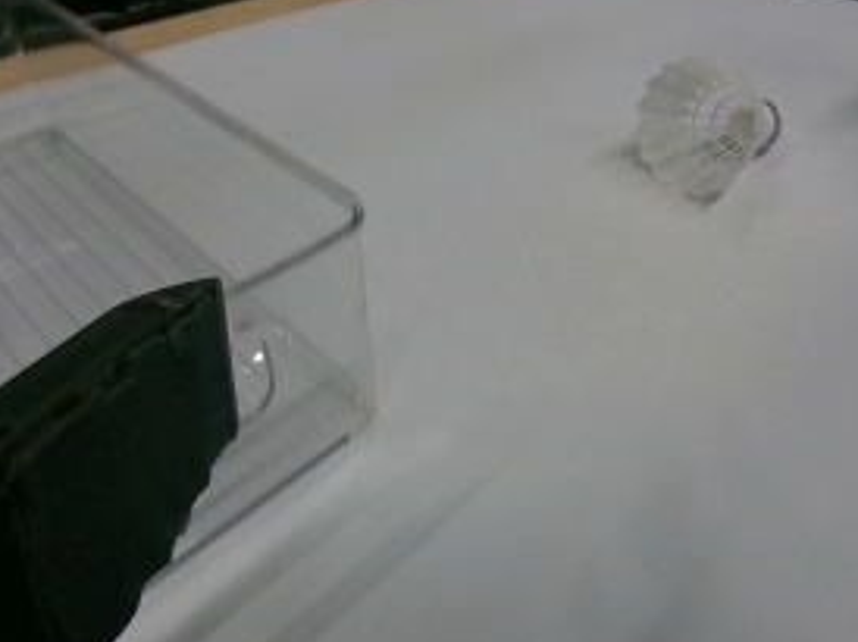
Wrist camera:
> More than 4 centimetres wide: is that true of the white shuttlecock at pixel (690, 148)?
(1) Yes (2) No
(1) Yes
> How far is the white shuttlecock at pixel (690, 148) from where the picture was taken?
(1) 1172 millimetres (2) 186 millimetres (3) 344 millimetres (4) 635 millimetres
(3) 344 millimetres
